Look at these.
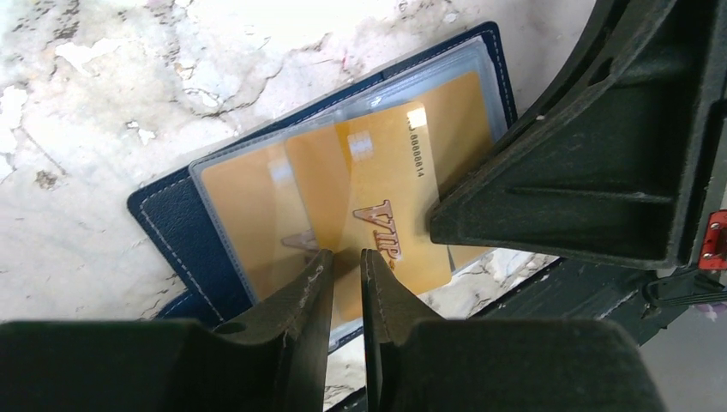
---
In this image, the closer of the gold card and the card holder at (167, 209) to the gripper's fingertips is the gold card.
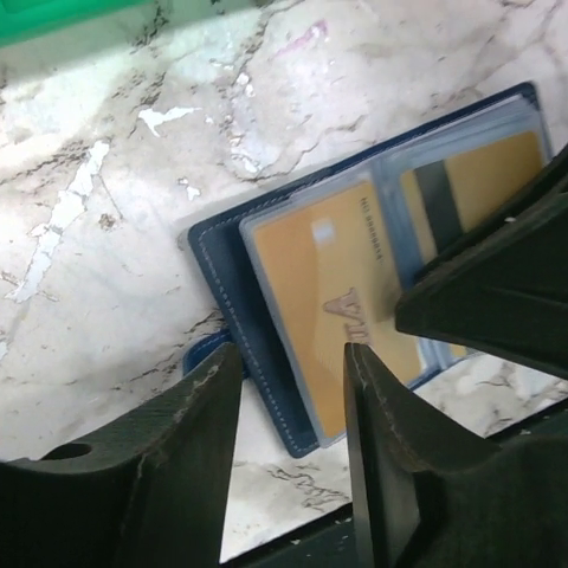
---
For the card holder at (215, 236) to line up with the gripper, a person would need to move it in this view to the right.
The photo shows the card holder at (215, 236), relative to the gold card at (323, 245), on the left.
